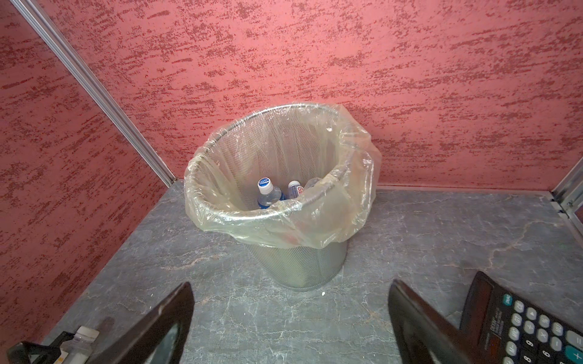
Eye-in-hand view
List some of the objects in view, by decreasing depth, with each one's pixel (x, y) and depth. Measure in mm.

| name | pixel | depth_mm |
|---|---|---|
| clear plastic bottle | [294, 189] | 498 |
| clear plastic bottle | [78, 349] | 451 |
| clear plastic bottle | [269, 194] | 441 |
| translucent plastic bag | [301, 142] | 439 |
| mesh trash bin | [301, 268] | 353 |

